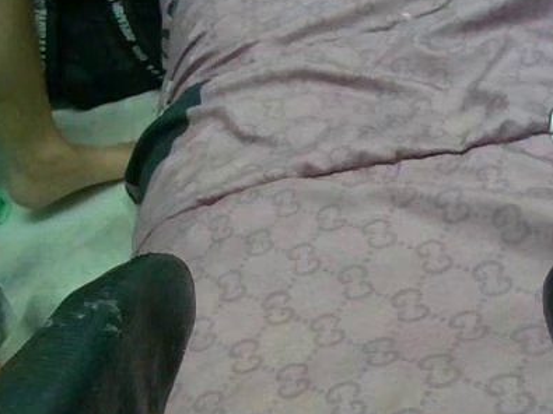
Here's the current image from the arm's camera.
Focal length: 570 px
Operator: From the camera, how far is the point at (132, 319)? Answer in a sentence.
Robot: It's roughly 2.9 inches from the lens.
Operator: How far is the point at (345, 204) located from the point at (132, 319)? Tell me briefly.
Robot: About 7.6 inches, straight-line.
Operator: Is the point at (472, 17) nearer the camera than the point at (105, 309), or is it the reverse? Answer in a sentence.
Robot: The point at (105, 309) is closest.
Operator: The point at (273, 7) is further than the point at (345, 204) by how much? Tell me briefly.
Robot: 6.7 inches more distance.
